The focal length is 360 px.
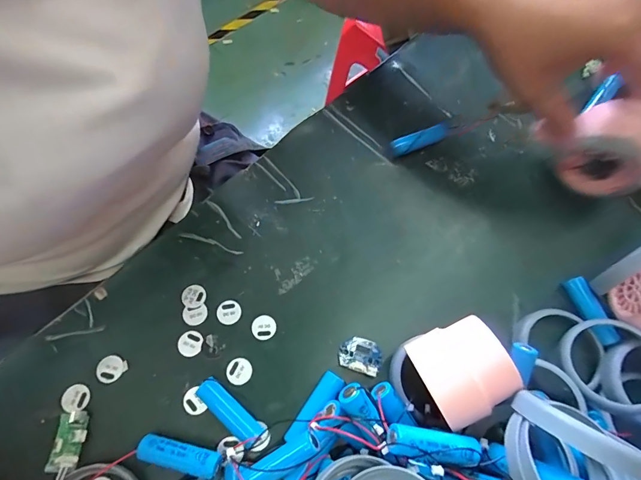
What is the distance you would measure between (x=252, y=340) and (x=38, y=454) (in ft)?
0.457

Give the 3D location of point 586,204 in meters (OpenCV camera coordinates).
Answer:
(0.214, -0.029, 0.293)

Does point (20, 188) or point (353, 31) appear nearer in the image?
point (20, 188)

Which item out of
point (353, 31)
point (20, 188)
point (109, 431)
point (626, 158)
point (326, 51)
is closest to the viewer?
point (20, 188)

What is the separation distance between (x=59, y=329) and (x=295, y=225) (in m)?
0.176

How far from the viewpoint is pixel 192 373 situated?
0.242m

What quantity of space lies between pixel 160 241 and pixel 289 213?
0.325 ft

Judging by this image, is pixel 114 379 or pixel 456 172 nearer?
pixel 114 379

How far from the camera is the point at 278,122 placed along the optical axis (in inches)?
50.44

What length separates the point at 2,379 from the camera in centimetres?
23.3

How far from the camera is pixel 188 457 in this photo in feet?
0.686

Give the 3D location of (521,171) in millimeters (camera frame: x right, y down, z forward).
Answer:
(175, -60, 317)

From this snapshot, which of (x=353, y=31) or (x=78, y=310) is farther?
(x=353, y=31)

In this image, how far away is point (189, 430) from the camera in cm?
23.0

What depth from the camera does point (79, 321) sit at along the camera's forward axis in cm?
24.9

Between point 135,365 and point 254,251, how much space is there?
110mm

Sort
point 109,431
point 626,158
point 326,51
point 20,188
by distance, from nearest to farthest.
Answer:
point 20,188, point 109,431, point 626,158, point 326,51

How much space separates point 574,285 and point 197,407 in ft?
0.911

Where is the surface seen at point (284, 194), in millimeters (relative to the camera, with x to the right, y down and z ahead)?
(-29, -37, 295)

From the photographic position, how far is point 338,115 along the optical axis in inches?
12.84

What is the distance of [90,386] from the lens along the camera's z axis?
23.5 cm

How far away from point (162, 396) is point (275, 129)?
3.823ft

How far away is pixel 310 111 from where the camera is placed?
4.189 ft
